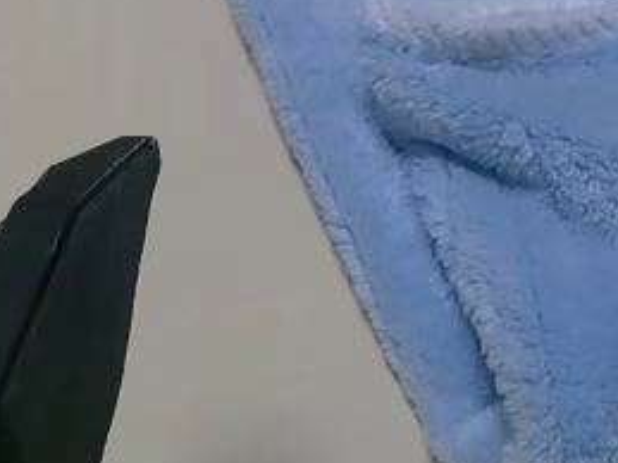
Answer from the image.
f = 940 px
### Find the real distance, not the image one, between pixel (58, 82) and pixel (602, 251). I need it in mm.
131 mm

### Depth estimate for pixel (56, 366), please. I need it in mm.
90 mm

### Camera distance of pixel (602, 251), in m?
0.20 m

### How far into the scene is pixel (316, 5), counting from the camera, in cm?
24 cm

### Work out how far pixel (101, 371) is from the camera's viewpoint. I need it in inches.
4 in

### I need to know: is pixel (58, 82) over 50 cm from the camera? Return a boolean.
false

